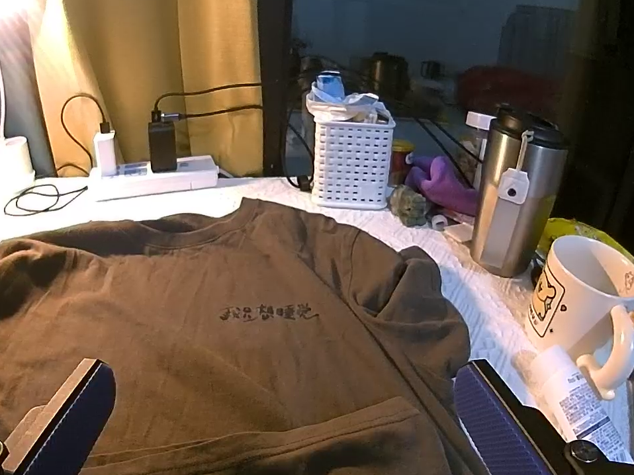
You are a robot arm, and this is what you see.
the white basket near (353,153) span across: 9.7 centimetres
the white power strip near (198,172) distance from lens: 57.0 centimetres
